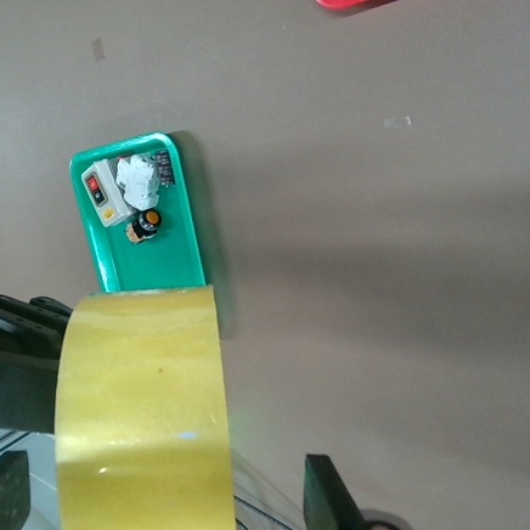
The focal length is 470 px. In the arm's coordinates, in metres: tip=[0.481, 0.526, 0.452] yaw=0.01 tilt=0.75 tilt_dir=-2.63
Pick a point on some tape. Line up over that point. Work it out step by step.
Tape: at (145, 426)
Spot straight below the gripper: (171, 464)
Gap right in the image ~ -0.001 m
Gap up in the image ~ 0.024 m
Image right, in the arm's axes = (cos(yaw), sin(yaw)) = (cos(0.01), sin(0.01)) = (1.000, 0.010)
Image up, in the arm's axes = (-sin(yaw), cos(yaw)) = (-0.010, 1.000)
Move = gap right * image right + gap up * image up = -0.001 * (1.000, 0.010) + 0.024 * (-0.010, 1.000) = (-0.001, 0.024) m
Goal = tip + move = (0.481, 0.526) + (-0.001, 0.024) = (0.480, 0.550) m
Distance to move = sqrt((-0.001)**2 + 0.024**2) = 0.024 m
Lined up before moving (within 0.02 m)? 0.024 >= 0.02, so no
